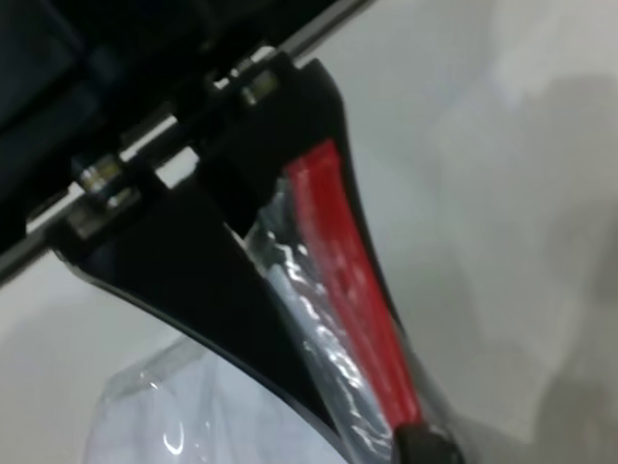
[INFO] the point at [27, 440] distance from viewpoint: 36.0 centimetres
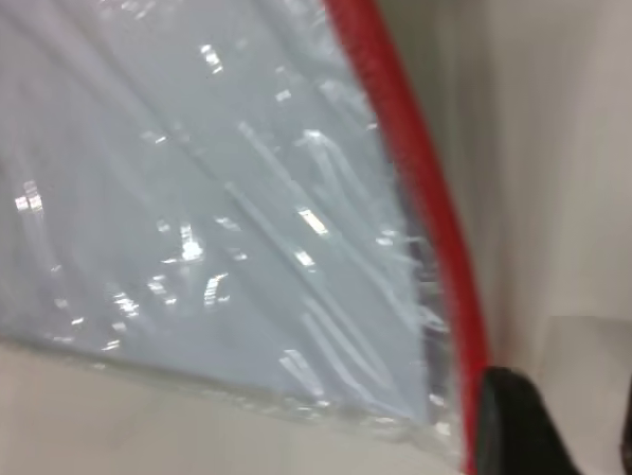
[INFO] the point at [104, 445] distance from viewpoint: 26.1 centimetres
